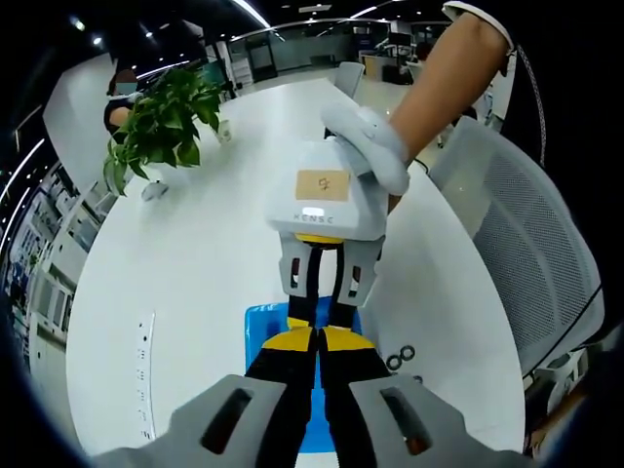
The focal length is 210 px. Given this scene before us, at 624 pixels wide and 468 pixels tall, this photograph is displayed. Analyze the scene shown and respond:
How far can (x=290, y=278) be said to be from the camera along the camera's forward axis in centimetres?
17.5

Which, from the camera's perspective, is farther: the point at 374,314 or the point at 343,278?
the point at 374,314

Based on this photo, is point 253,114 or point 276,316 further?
point 253,114

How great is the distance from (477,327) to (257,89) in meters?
5.468

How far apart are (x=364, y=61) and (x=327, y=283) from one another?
555.4 centimetres

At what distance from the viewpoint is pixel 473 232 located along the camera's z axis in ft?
1.141

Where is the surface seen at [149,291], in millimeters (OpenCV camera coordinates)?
(-333, 113, 301)

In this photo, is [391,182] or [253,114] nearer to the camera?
[391,182]

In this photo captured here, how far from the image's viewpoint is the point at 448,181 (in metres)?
0.359

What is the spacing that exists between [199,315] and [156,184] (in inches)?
19.05

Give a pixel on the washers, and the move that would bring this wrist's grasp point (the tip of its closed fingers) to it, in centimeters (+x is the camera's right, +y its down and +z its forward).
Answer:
[400,360], offset (9.6, 9.0, 8.0)

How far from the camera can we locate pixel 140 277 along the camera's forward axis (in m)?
0.324

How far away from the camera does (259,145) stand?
0.568 meters

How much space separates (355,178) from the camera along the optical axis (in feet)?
0.318

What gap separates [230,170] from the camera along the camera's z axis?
50.6cm

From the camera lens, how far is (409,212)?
33.1 centimetres

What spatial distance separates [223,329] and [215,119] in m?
0.524

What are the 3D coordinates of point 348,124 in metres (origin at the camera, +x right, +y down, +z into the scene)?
(0.016, -0.054, 0.090)
